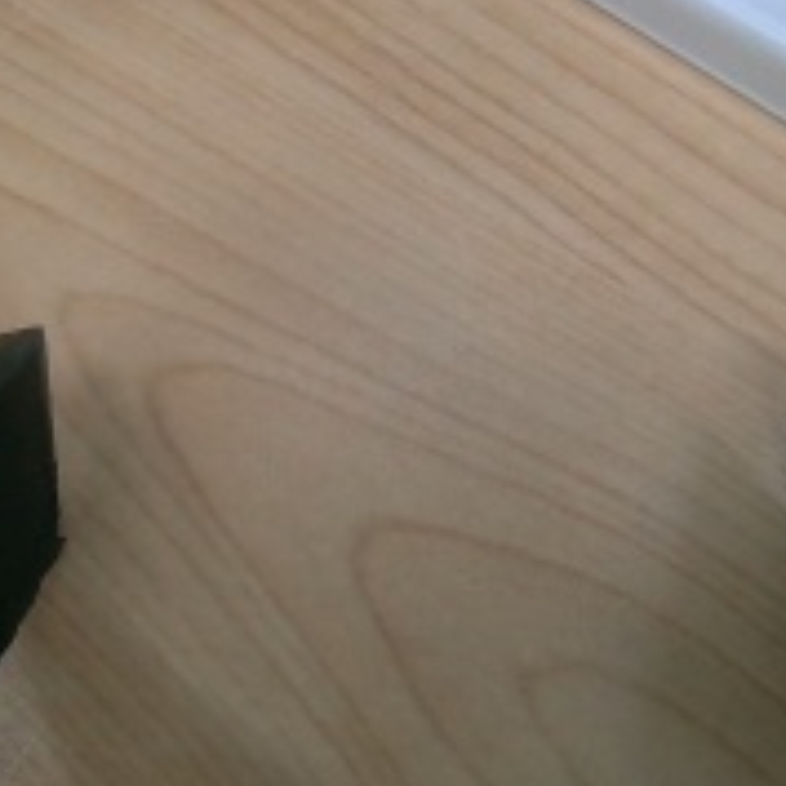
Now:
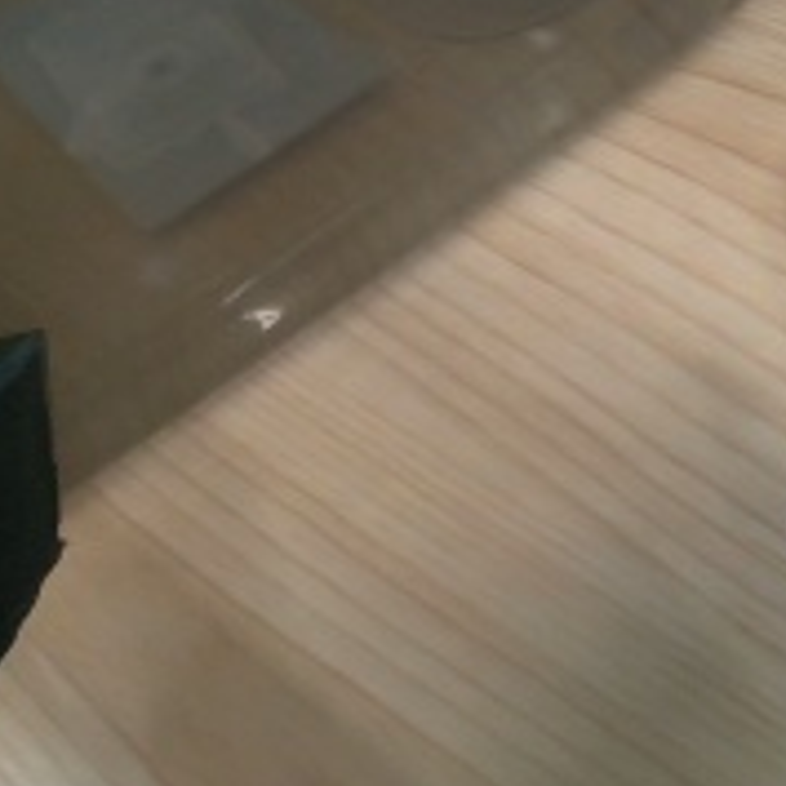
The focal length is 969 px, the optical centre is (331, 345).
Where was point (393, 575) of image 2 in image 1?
out of view
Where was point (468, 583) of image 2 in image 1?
[62, 22]
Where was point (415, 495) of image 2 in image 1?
out of view
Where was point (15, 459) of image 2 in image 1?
on the gripper
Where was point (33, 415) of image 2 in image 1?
on the gripper
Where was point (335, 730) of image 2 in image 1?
out of view
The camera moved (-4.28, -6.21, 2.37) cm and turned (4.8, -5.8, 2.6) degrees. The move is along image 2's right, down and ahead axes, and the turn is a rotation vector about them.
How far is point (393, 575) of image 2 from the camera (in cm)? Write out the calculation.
Match in image 1: out of view, so can't triangulate
Depth by eye ~ 12.1 cm
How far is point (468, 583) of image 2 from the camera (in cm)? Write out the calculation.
Match in image 1: (62, 22)
Lens distortion: small
Without the rotation = (62, 22) rotated by (-4.8, 5.8, -2.6) degrees = (158, 126)
Shift in y = 126 - 583 = -457 px
Pixels from centre = 126 - 345 = -219 px
Depth = (focal length * move down - pixels from centre * move ahead) / shift = (969 * (-6.21) - (-219) * 2.37) / (-457) = (-6017.49 - (-519.03)) / (-457) = -5498.46 / (-457) = 12.0 cm
